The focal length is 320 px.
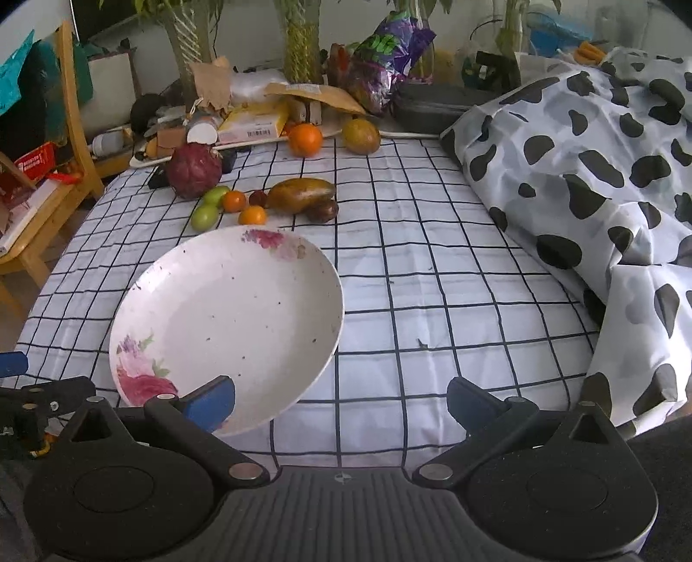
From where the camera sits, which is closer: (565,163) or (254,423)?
(254,423)

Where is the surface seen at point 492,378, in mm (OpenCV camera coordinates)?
(118, 60, 229)

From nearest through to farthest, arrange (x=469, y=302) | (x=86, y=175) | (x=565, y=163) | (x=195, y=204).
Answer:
(x=469, y=302) → (x=565, y=163) → (x=195, y=204) → (x=86, y=175)

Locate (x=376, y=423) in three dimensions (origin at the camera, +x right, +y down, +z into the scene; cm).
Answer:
(2.4, 8.5, 21.4)

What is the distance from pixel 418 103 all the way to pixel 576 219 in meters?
0.301

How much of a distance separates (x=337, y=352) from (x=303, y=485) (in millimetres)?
197

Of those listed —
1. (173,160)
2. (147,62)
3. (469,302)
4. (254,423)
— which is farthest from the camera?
(147,62)

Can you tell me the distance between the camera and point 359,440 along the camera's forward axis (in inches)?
8.32

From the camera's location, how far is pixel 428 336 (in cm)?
25.5

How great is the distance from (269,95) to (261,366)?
0.524 metres

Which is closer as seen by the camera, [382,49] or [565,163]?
[565,163]

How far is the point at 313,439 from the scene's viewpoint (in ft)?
0.695

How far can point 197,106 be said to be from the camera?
17.95 inches

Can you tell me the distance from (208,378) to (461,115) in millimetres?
485

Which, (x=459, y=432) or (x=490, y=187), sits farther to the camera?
(x=490, y=187)

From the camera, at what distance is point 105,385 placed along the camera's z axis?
0.760 feet

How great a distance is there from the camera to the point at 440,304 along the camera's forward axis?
10.76 inches

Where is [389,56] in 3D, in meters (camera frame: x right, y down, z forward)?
(0.082, -0.417, 0.432)

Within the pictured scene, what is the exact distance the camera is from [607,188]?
0.273 metres

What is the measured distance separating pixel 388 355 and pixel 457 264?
4.81 inches

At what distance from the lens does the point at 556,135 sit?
0.324 meters

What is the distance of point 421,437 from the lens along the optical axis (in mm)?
209

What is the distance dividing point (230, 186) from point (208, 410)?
0.384 metres
